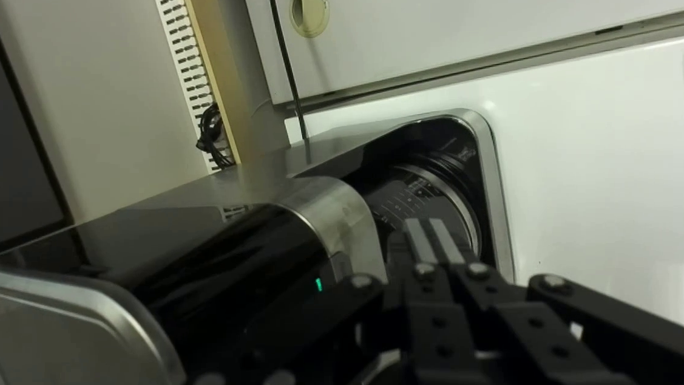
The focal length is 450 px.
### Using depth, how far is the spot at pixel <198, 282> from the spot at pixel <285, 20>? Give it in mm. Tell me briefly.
Approximately 588 mm.

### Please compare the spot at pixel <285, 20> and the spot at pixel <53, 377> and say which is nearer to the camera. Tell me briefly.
The spot at pixel <53, 377> is nearer.

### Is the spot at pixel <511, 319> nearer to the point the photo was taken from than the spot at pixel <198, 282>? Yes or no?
Yes

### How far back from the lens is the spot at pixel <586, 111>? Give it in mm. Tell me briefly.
The spot at pixel <586, 111> sits about 366 mm away.

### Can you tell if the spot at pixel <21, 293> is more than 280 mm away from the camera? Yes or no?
No

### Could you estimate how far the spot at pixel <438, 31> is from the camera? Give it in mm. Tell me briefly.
555 mm or so.

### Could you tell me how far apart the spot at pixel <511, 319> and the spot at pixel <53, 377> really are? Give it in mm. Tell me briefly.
Straight line: 205 mm.

